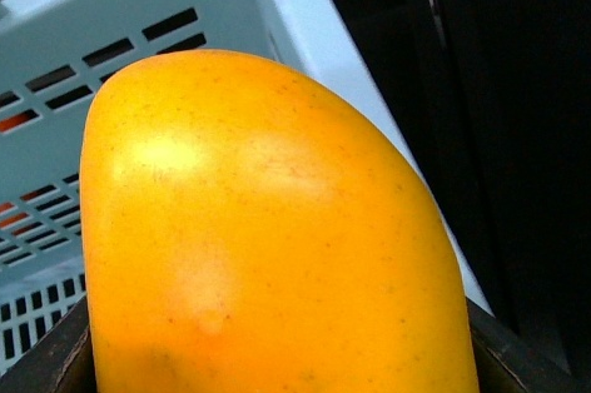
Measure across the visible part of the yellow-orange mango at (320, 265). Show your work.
Physical size ≈ 5.4 cm
Endpoints: (86, 280), (455, 257)
Size in pixels = √((455 − 86)² + (280 − 257)²) = 370 px
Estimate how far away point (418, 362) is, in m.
0.064
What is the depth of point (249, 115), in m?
0.069
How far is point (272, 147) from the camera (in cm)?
6.7
